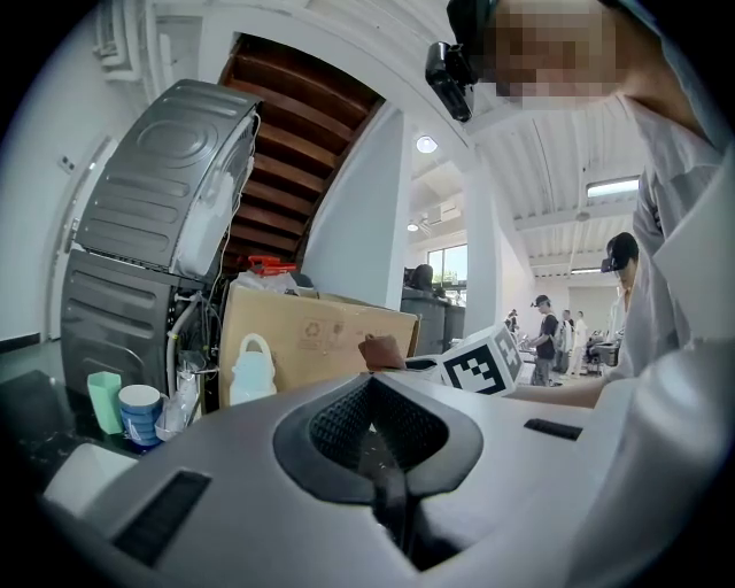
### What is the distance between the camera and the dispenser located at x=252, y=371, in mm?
237mm from the camera.

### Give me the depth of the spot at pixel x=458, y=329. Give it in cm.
137.5cm.

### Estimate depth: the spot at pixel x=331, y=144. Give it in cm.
Depth: 127.4cm.

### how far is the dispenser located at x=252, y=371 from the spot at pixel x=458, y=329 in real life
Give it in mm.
It's about 1505mm.

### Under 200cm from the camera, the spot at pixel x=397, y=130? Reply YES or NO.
YES

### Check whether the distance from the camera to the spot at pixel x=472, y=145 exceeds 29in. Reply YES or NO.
YES

